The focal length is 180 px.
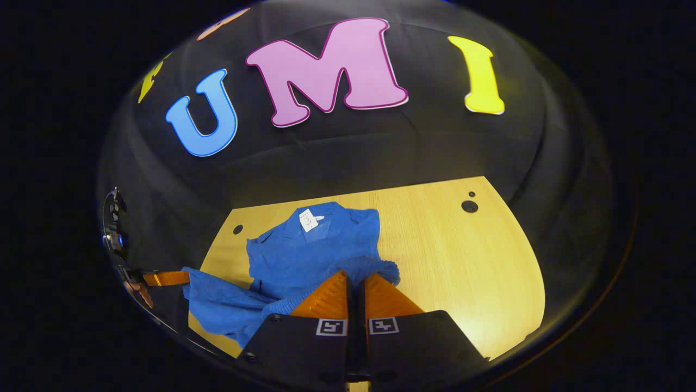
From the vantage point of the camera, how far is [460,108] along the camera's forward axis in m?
0.33

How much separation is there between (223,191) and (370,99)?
0.71 m

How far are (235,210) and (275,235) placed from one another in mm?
383

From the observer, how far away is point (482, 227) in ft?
1.24

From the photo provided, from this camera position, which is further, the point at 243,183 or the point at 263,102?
the point at 243,183

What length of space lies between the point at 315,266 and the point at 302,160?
0.35 meters

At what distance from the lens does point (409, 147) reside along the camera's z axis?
1.505 ft

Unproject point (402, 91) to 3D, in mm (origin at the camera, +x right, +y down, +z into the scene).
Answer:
(123, -289, 320)

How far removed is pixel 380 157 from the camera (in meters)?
0.49

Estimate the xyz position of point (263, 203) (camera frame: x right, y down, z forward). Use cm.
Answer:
(-37.6, 1.6, 69.3)

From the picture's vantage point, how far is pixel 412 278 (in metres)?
0.34

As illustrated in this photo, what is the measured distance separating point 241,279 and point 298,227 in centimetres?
28.4

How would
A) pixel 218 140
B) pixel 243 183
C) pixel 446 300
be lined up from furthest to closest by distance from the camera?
pixel 243 183
pixel 218 140
pixel 446 300

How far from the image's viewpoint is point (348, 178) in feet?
1.88

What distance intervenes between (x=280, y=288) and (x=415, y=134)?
1.926ft

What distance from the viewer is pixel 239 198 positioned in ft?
2.19

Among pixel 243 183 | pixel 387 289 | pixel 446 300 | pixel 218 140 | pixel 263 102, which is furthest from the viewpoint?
pixel 243 183

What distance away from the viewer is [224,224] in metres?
0.67

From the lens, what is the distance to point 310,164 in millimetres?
522

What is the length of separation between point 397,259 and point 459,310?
0.21 m

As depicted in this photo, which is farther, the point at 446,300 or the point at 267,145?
the point at 267,145

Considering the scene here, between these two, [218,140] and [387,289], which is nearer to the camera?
[387,289]

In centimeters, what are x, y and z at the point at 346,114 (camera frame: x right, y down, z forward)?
(-0.9, -24.0, 38.5)
